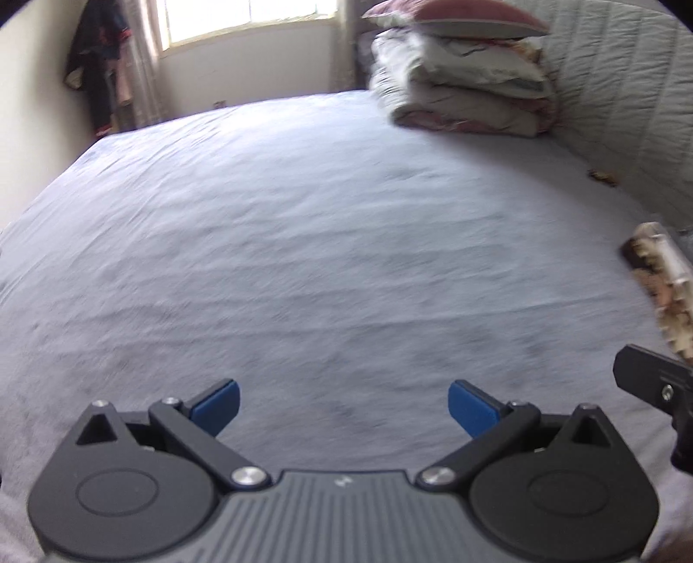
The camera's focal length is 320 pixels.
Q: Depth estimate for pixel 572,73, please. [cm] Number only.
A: 63.8
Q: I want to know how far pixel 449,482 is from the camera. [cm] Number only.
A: 5.9
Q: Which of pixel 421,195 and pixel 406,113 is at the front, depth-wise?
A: pixel 421,195
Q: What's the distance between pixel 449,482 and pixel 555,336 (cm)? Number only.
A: 31.8
